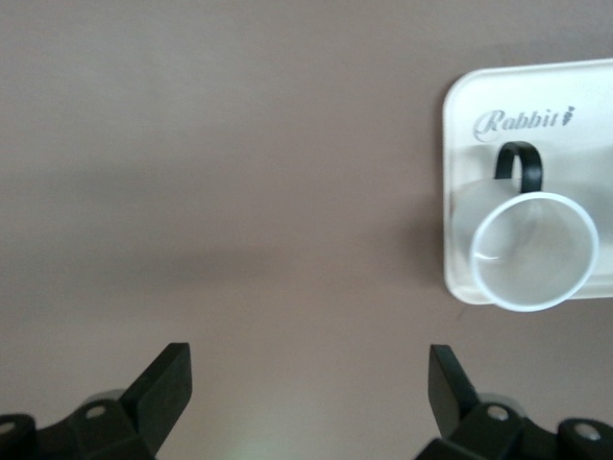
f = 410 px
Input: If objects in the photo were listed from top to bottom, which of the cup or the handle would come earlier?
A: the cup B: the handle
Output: B
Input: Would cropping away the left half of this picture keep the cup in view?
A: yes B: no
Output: A
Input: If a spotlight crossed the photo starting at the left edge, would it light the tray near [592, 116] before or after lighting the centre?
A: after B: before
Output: A
